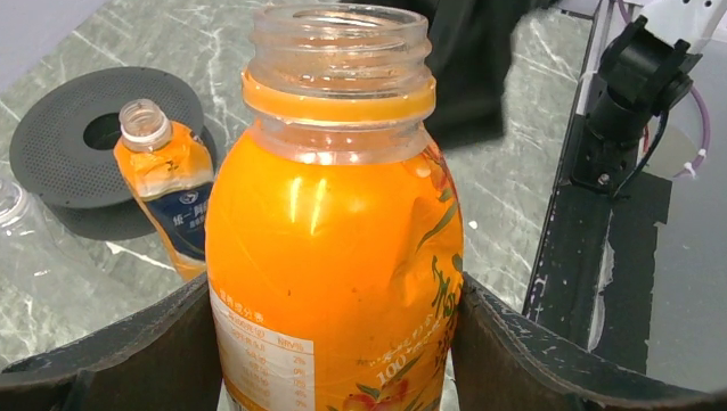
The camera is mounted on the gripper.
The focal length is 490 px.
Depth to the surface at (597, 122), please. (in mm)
584 millimetres
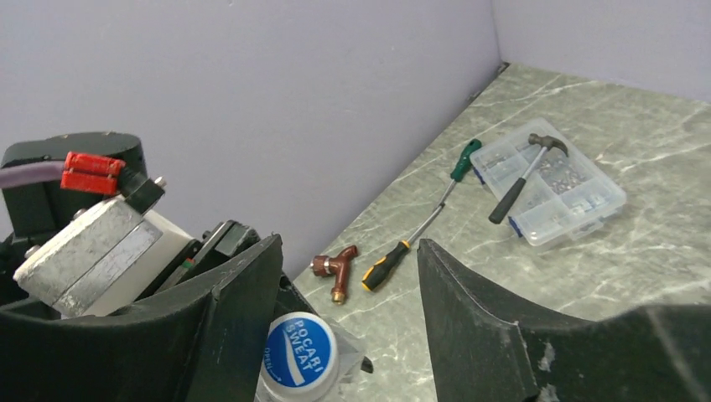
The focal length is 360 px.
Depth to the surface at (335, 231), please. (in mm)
733 millimetres
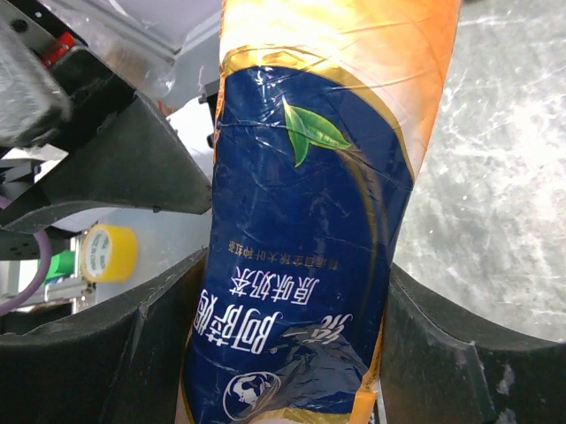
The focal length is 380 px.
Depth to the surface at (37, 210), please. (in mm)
198 millimetres
